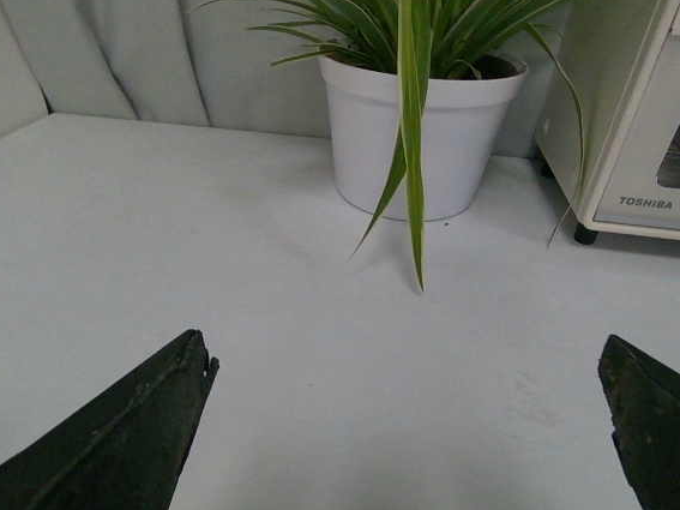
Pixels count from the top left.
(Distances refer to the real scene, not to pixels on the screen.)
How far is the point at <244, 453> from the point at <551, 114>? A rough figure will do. 17 inches
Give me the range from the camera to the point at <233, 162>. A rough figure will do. 21 inches
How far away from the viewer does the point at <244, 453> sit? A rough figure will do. 9 inches
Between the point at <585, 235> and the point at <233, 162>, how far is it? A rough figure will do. 14 inches
